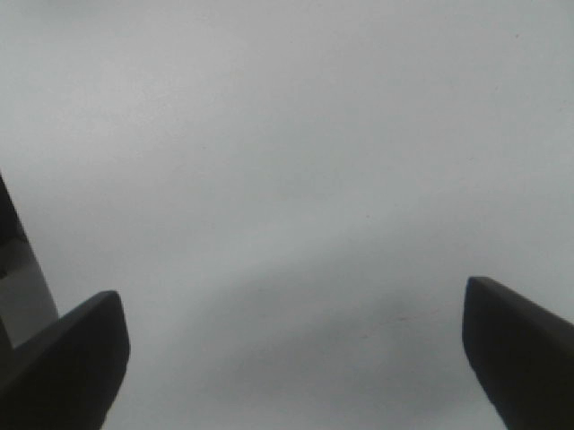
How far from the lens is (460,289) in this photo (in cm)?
23.6

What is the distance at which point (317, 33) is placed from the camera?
0.764 feet

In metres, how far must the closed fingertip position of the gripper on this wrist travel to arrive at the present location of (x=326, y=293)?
0.112

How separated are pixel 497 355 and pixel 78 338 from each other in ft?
0.312

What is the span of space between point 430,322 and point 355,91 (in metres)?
0.126

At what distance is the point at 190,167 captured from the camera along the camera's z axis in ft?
0.733

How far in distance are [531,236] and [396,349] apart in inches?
3.70

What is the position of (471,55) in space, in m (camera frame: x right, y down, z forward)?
(0.097, -0.076, 0.240)

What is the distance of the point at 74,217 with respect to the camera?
0.721 ft

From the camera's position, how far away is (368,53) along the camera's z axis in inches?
9.24

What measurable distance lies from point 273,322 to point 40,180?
134 millimetres

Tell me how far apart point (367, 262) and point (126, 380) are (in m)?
0.134

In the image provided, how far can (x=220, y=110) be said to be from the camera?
0.740ft

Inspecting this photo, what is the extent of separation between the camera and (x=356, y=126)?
0.232 metres

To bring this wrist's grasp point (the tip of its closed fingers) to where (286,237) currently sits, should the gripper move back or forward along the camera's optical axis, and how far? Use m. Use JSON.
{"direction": "forward", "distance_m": 0.107}

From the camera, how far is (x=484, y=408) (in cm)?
23.9

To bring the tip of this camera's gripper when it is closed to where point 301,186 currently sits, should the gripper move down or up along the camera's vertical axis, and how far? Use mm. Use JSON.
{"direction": "up", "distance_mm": 37}

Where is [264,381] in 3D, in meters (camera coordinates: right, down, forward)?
(-0.012, 0.093, 0.229)

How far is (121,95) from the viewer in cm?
22.3

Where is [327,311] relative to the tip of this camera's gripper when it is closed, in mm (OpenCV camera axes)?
(20, 26, 110)

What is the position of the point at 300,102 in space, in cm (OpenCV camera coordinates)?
(0.7, -4.9, 23.0)

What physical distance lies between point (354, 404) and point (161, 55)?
20.2 centimetres
